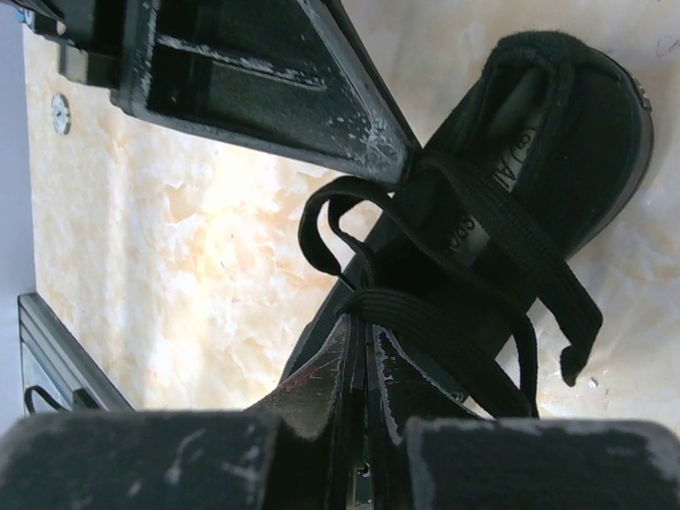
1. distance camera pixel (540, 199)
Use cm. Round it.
Approximately 12 centimeters
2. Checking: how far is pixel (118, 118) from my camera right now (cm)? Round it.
Approximately 40 centimeters
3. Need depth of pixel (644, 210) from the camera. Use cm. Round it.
Approximately 15 centimeters
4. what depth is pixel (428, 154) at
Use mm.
Approximately 136 millimeters
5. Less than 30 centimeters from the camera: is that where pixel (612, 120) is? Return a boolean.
True
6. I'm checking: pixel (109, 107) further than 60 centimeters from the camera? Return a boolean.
False
